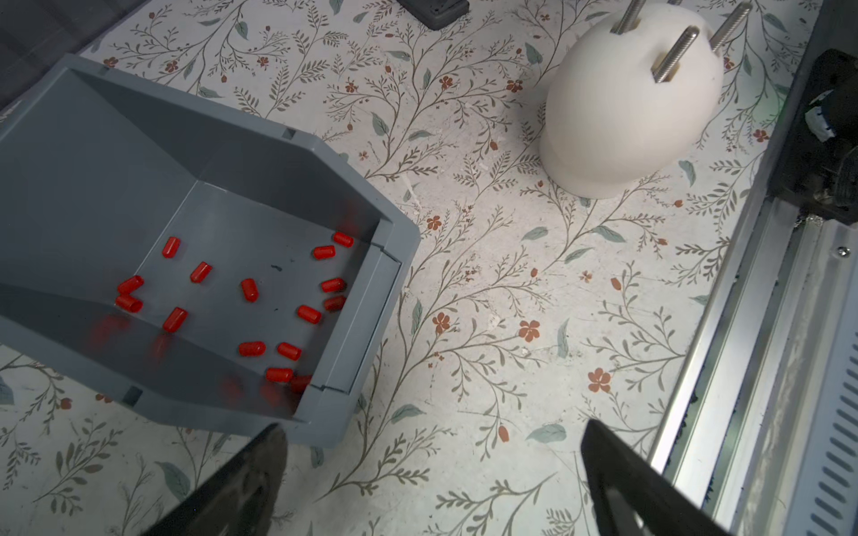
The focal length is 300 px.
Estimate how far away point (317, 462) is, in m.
0.23
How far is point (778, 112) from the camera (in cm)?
31.5
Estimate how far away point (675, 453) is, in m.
0.22
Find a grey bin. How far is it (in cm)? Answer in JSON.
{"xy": [132, 164], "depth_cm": 23.3}
